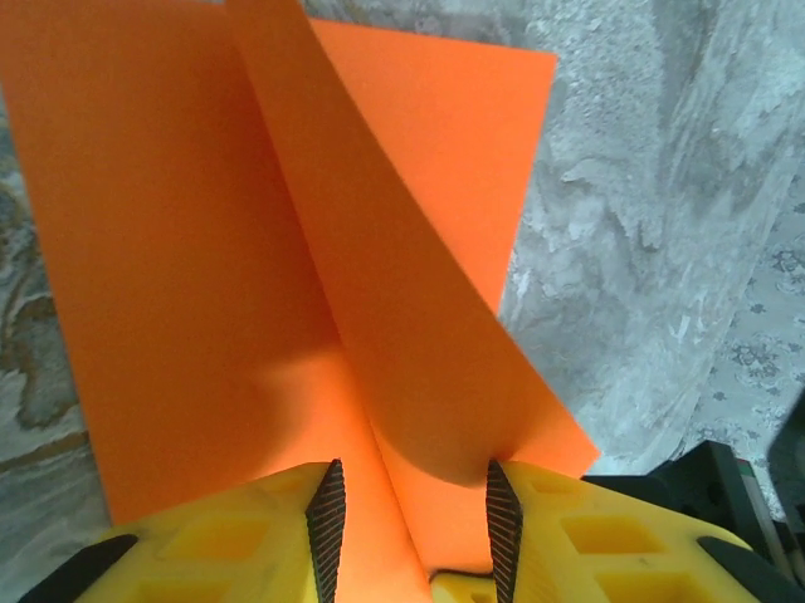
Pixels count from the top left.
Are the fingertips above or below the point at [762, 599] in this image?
above
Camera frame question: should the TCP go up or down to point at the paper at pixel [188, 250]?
up
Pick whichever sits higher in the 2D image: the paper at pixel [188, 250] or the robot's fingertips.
the paper at pixel [188, 250]
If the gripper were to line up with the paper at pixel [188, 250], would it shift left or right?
left
